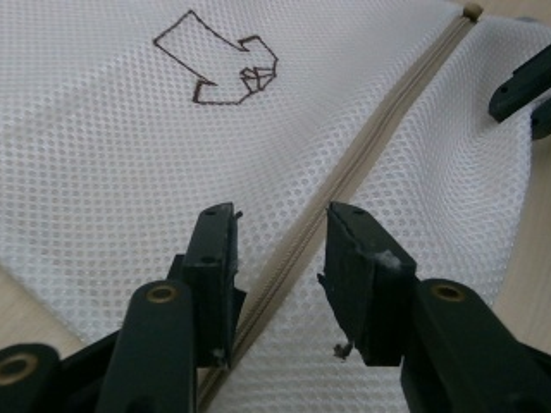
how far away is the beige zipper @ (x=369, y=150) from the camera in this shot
~16.5cm
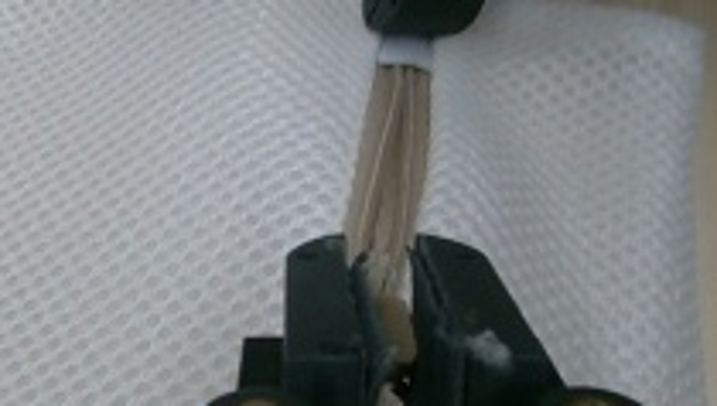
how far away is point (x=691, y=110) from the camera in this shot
~17.9cm
